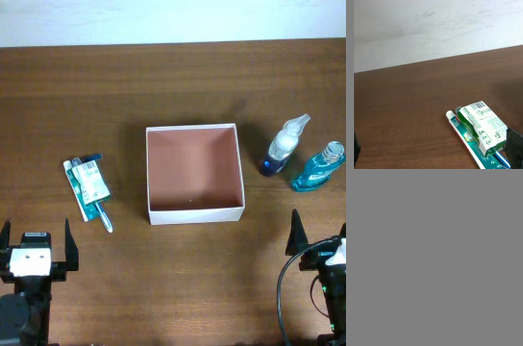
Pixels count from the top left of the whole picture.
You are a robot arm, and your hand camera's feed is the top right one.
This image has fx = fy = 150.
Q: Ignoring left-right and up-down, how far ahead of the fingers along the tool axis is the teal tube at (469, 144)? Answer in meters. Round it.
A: It's 0.12 meters.
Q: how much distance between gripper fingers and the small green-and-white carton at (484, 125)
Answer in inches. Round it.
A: My estimate: 7 inches.
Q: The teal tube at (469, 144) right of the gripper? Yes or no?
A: yes
